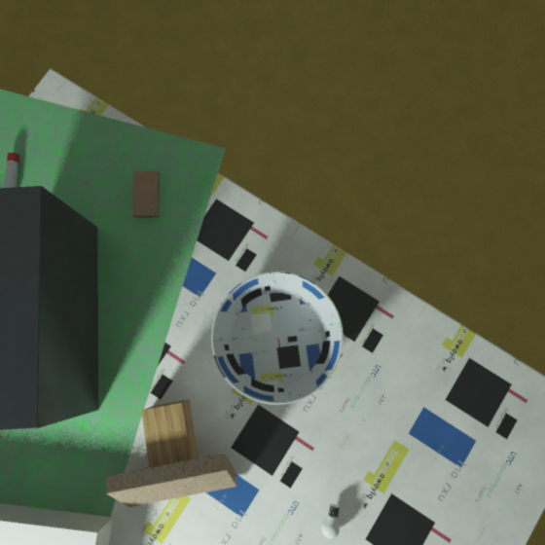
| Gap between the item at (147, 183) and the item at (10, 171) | 14.8 centimeters |
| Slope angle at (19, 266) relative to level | 0 degrees |
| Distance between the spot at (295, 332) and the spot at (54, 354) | 26.5 centimeters |
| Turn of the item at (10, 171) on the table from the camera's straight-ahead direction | 1 degree |
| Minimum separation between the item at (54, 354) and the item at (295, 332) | 14.3 centimeters |
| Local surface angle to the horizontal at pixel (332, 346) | 71 degrees |
